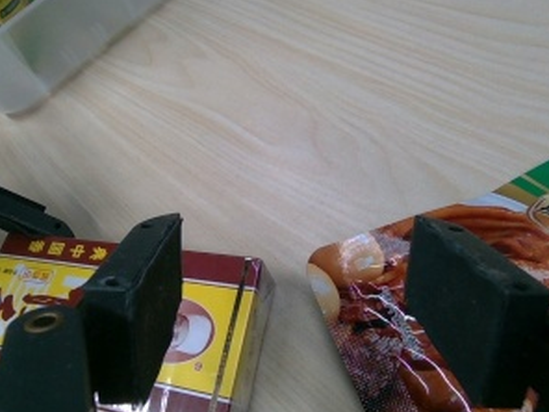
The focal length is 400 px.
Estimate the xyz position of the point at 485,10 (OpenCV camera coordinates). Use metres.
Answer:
(0.109, -0.101, 0.214)

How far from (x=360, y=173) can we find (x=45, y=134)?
0.191 metres

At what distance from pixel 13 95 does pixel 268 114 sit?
15.9 centimetres

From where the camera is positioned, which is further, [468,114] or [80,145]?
[80,145]

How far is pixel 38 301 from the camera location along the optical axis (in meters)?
0.151

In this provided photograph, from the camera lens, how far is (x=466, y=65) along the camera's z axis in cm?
19.8

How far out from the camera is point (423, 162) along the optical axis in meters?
0.176

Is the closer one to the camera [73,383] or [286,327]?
[73,383]

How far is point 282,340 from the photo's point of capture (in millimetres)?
149

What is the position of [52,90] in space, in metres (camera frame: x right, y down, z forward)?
(-0.144, -0.075, 0.256)

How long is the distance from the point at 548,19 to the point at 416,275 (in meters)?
0.180

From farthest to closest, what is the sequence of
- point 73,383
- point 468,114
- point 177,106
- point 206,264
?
point 177,106 → point 468,114 → point 206,264 → point 73,383

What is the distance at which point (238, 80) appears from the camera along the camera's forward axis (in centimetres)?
22.7

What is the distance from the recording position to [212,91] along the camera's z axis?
0.227 m

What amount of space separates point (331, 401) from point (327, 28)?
0.639 ft

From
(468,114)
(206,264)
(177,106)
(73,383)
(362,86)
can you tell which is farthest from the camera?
(177,106)

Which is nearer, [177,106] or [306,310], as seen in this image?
[306,310]

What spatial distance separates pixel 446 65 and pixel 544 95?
4.4cm

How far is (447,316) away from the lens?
83mm

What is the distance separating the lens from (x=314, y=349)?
0.145 m

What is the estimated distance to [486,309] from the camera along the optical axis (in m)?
0.071

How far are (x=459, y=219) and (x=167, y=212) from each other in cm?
12.6

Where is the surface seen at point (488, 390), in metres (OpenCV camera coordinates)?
(0.037, 0.032, 0.071)
